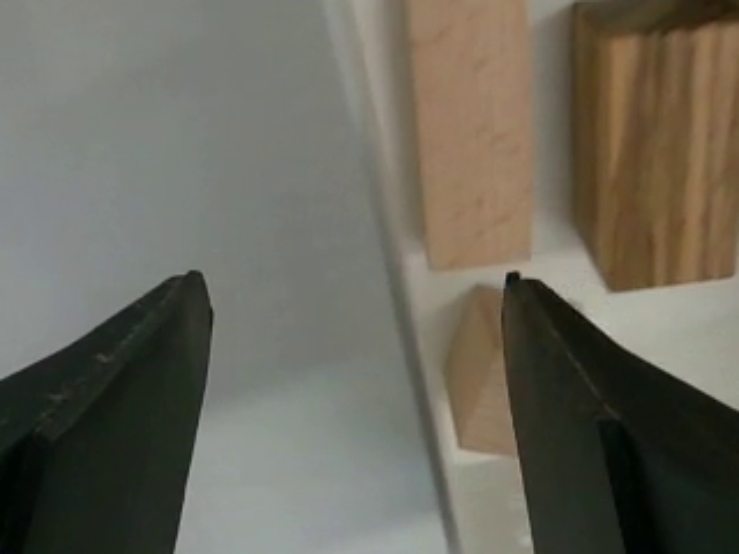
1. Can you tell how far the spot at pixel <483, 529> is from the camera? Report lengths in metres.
That's 0.281 m.
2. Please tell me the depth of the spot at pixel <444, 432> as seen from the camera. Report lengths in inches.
Depth: 10.3 in.
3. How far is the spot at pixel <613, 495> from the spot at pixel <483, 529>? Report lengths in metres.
Roughly 0.211 m.
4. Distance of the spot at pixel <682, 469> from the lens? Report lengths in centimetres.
Looks like 6.7 cm.
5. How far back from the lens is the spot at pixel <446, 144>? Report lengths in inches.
Approximately 7.8 in.
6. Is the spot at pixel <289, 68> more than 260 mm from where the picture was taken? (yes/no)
No
